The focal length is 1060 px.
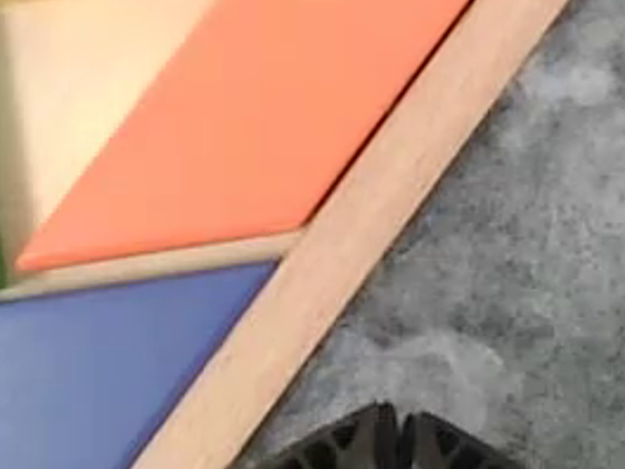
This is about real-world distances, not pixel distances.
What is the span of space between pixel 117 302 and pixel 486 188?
0.052 metres

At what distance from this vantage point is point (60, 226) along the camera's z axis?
0.468 ft

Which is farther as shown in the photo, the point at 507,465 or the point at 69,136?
the point at 69,136

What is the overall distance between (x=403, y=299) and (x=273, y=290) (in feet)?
0.065

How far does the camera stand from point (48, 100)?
0.147 m

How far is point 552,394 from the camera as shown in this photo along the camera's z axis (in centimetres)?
15.0

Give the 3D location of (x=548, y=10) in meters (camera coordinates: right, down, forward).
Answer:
(0.032, -0.031, 0.144)

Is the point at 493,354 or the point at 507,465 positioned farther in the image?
the point at 493,354

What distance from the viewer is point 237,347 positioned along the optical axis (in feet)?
0.463

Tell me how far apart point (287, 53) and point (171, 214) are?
0.026 metres

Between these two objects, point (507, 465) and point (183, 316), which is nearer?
point (507, 465)

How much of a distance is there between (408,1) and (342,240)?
0.033m

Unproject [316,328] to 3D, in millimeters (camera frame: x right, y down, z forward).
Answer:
(0, 12, 142)

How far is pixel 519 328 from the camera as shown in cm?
15.0

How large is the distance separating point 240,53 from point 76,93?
0.022 m

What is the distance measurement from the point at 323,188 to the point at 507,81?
0.031 m

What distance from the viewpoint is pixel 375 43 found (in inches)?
5.62

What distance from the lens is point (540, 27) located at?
0.144 metres

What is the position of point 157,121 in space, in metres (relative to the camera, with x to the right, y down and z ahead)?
(-0.020, -0.014, 0.143)

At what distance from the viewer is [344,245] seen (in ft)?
0.466

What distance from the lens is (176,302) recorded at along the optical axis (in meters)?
0.141
